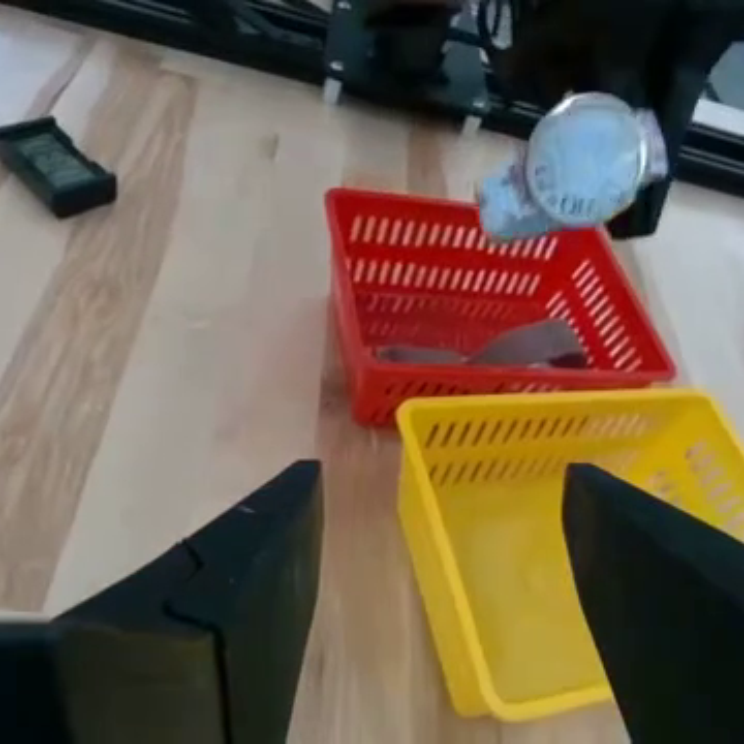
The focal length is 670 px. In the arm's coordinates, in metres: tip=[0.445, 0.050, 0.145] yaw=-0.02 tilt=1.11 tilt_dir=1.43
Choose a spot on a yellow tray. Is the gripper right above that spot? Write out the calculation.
Yellow tray: at (521, 563)
Going straight down, the gripper lands at: (293, 738)
Offset right in the image ~ 0.092 m
Offset up in the image ~ 0.074 m
Image right, in the arm's axes = (cos(yaw), sin(yaw)) = (cos(-0.02), sin(-0.02)) = (1.000, -0.020)
Image up, in the arm's axes = (-sin(yaw), cos(yaw)) = (0.020, 1.000)
Move = offset right * image right + offset up * image up = 0.092 * (1.000, -0.020) + 0.074 * (0.020, 1.000) = (0.093, 0.072) m
Target = tip + move = (0.445, 0.050) + (0.093, 0.072) = (0.538, 0.122) m
Distance to move = sqrt(0.093**2 + 0.072**2) = 0.118 m
Lined up (within 0.02 m)? 0.118 >= 0.02, so no
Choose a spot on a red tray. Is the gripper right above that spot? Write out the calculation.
Red tray: at (494, 311)
Going straight down, the gripper lands at: (293, 738)
Offset right in the image ~ 0.094 m
Offset up in the image ~ 0.227 m
Image right, in the arm's axes = (cos(yaw), sin(yaw)) = (cos(-0.02), sin(-0.02)) = (1.000, -0.020)
Image up, in the arm's axes = (-sin(yaw), cos(yaw)) = (0.020, 1.000)
Move = offset right * image right + offset up * image up = 0.094 * (1.000, -0.020) + 0.227 * (0.020, 1.000) = (0.099, 0.225) m
Target = tip + move = (0.445, 0.050) + (0.099, 0.225) = (0.544, 0.275) m
Distance to move = sqrt(0.099**2 + 0.225**2) = 0.246 m
Lined up (within 0.02 m)? 0.246 >= 0.02, so no
